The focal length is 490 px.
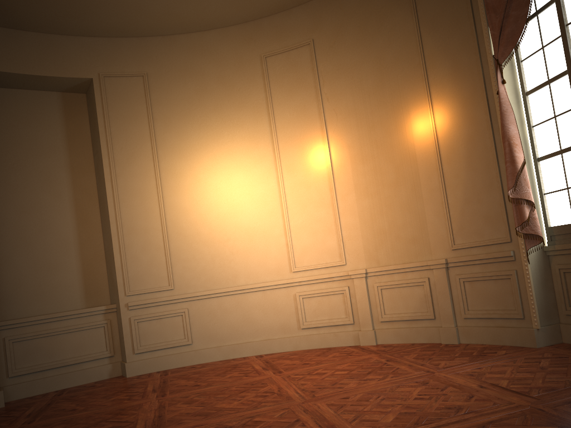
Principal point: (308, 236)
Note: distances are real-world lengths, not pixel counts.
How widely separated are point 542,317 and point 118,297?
4.71 m

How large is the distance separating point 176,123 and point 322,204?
7.13 ft

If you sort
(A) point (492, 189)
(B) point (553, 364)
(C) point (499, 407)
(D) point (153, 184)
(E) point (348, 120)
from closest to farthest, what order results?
(C) point (499, 407) → (B) point (553, 364) → (A) point (492, 189) → (E) point (348, 120) → (D) point (153, 184)

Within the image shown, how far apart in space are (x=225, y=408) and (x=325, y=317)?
236 centimetres

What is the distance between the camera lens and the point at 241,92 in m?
6.40

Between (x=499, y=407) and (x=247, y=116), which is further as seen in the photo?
(x=247, y=116)

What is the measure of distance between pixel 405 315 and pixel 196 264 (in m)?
2.66

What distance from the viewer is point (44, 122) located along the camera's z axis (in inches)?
249

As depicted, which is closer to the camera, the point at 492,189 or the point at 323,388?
the point at 323,388

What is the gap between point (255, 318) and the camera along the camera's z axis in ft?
20.5

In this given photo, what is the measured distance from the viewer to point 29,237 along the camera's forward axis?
6.05 meters

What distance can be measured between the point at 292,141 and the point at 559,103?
308 cm

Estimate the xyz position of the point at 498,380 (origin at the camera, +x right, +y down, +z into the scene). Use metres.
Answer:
(1.37, 1.04, 3.56)

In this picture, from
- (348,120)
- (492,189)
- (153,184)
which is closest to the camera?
(492,189)

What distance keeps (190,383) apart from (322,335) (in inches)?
67.7

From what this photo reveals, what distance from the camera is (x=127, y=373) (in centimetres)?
593

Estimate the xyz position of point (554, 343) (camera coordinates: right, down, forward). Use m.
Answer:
(2.22, 0.96, 4.45)

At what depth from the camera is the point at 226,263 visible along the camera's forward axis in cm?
631

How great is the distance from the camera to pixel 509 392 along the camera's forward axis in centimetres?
327

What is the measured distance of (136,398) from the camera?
4692 mm

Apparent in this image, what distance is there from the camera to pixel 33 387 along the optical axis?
5.61 m

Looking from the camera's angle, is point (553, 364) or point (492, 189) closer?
point (553, 364)

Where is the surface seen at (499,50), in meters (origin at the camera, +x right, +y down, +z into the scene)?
(1.73, -1.69, 4.48)
